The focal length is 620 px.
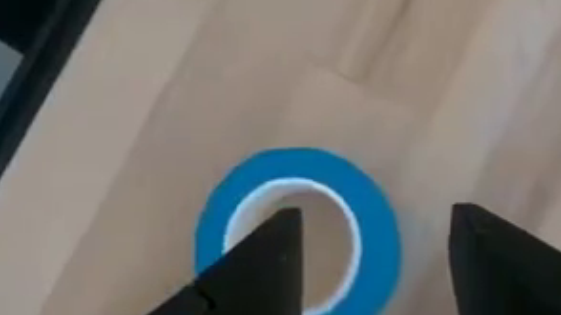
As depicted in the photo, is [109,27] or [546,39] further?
[109,27]

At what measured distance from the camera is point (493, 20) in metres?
0.20

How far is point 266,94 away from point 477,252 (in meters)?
0.14

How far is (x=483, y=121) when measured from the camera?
201 mm

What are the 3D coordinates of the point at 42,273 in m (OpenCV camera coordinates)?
(-0.089, 0.043, 0.237)

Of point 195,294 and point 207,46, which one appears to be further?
point 207,46

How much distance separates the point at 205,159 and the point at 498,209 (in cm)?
10.4

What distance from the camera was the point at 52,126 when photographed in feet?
0.81

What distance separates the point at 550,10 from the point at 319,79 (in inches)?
3.25

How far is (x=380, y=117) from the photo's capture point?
0.21 metres

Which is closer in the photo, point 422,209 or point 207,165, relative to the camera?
point 422,209

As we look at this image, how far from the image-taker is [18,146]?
250 millimetres

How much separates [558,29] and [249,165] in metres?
0.11

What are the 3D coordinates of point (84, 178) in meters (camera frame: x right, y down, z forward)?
(-0.074, 0.008, 0.239)

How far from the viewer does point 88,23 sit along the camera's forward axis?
0.25 meters

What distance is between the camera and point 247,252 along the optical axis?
84 millimetres

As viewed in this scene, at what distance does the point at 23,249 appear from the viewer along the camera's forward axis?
242 millimetres
